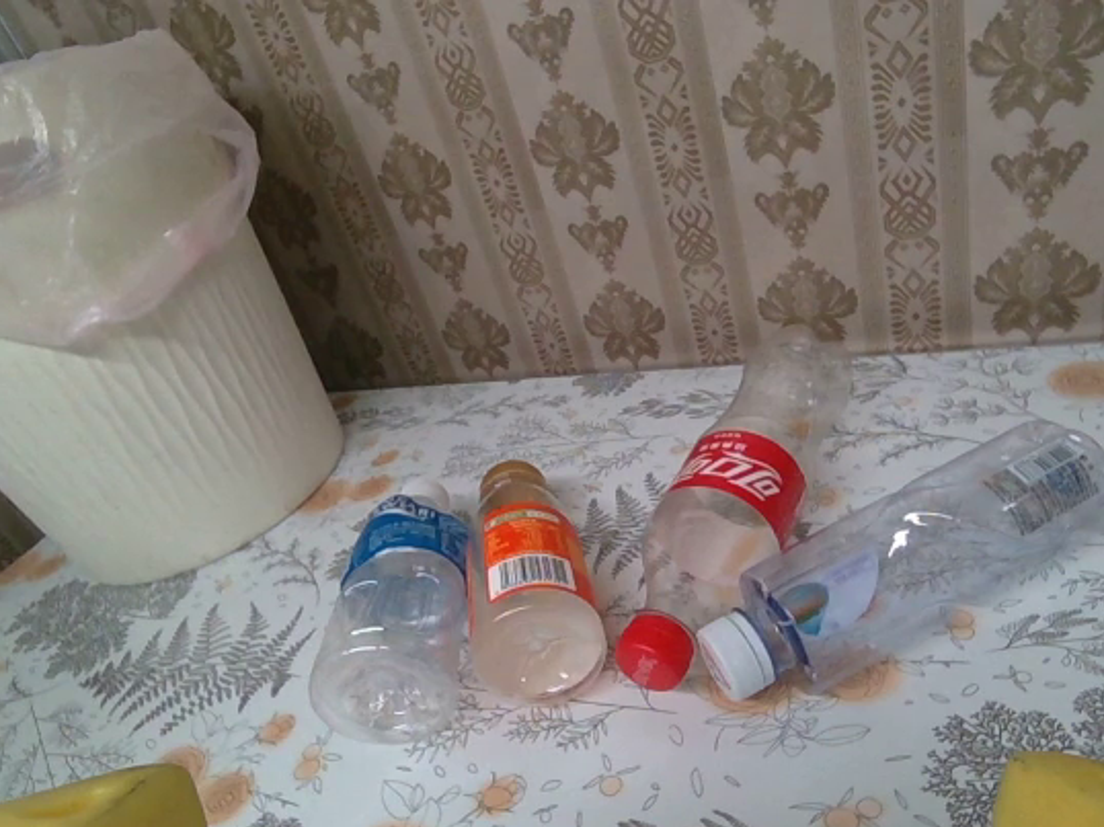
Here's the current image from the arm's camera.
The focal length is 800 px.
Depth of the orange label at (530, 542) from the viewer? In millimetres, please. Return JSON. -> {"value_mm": 364}
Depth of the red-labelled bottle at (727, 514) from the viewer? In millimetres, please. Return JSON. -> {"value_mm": 353}
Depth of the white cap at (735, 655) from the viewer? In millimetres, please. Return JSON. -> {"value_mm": 306}
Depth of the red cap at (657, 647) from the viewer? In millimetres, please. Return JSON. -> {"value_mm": 316}
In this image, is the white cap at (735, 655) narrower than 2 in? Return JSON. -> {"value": true}
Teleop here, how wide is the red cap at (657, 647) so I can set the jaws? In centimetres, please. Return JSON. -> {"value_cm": 2.9}
